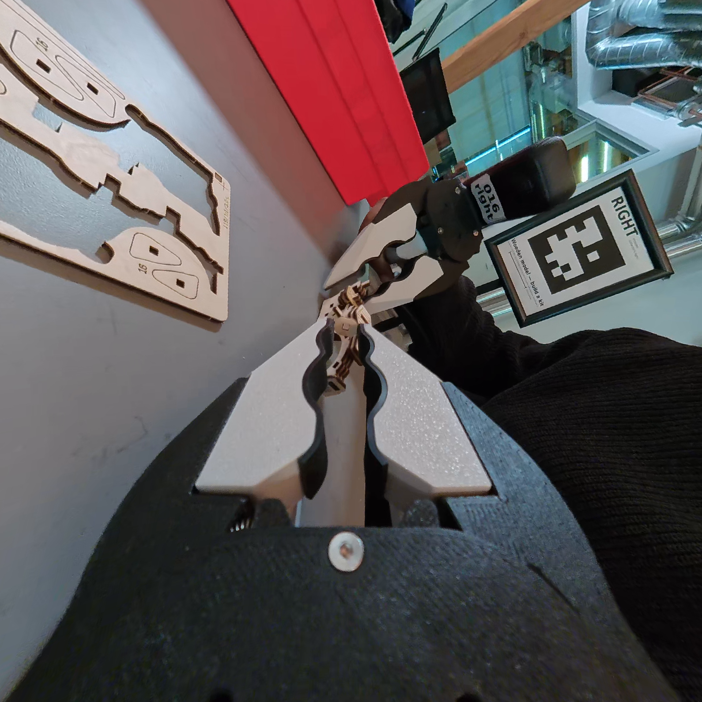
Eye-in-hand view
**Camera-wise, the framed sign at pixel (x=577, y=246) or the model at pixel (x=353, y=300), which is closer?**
model

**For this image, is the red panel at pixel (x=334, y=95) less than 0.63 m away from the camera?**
Yes.

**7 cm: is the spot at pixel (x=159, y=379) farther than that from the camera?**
Yes.

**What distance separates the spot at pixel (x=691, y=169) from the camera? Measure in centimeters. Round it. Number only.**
228

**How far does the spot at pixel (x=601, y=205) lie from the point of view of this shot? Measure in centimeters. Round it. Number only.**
67

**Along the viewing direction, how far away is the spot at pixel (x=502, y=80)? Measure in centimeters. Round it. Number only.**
461

